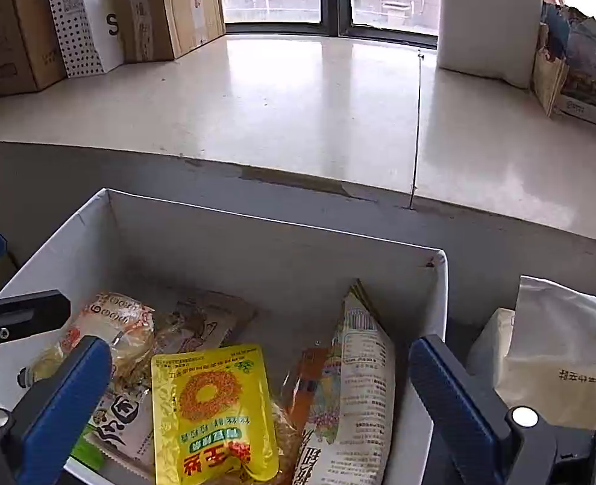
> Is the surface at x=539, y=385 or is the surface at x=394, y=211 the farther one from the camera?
surface at x=394, y=211
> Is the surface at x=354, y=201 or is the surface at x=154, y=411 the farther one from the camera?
surface at x=354, y=201
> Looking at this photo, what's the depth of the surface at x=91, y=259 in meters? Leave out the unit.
0.298
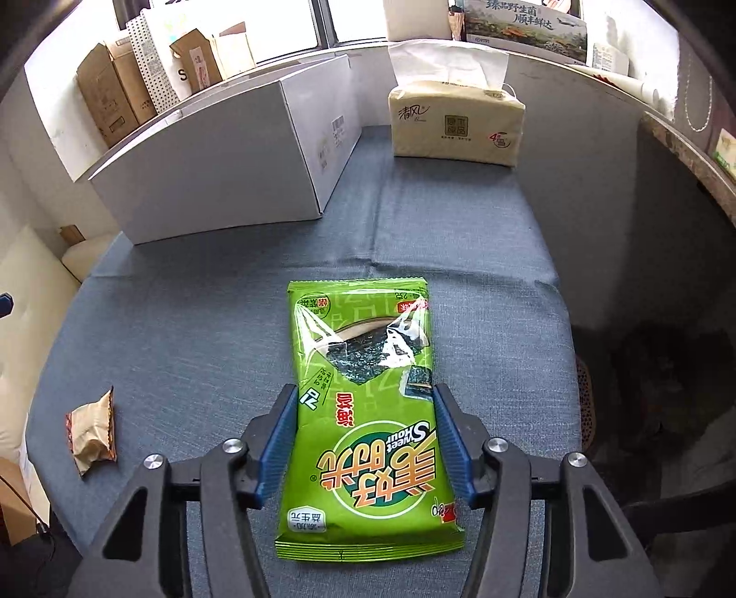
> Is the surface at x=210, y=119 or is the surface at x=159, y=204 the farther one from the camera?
surface at x=159, y=204
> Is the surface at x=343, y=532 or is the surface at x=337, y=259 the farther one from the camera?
surface at x=337, y=259
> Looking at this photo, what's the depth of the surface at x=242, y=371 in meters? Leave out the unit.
0.154
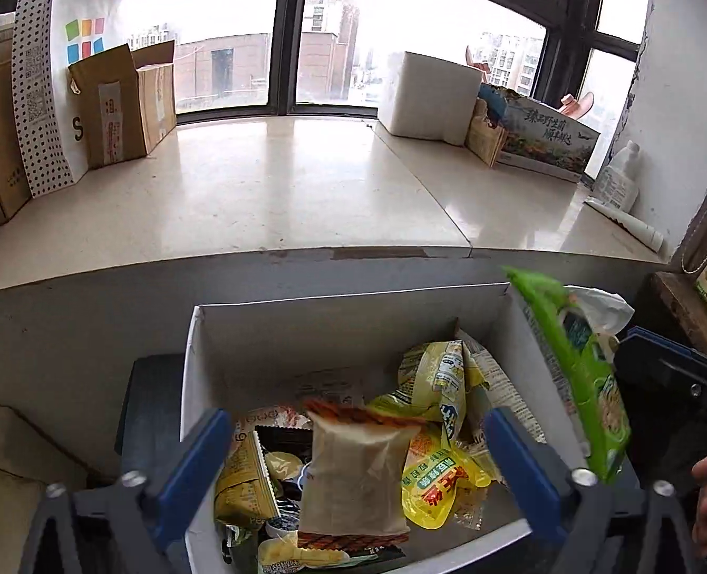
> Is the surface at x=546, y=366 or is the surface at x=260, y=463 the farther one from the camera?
surface at x=546, y=366
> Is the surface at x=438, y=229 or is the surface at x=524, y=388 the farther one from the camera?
surface at x=438, y=229
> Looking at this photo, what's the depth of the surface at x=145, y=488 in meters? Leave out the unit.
0.057
